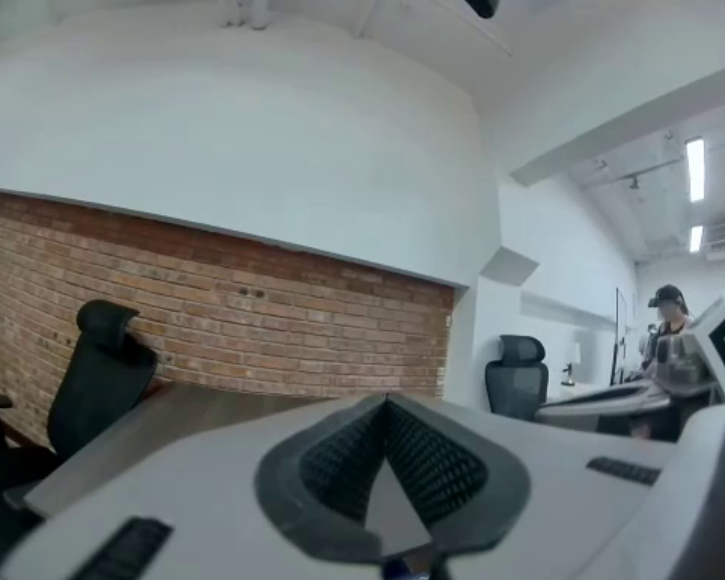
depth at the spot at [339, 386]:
1051 millimetres
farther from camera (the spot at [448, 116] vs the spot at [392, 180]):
the spot at [448, 116]
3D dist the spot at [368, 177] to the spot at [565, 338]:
2390 millimetres
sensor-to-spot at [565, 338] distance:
1766 millimetres
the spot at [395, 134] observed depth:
1090 millimetres
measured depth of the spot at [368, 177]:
1017 millimetres
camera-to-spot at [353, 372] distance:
1076 millimetres
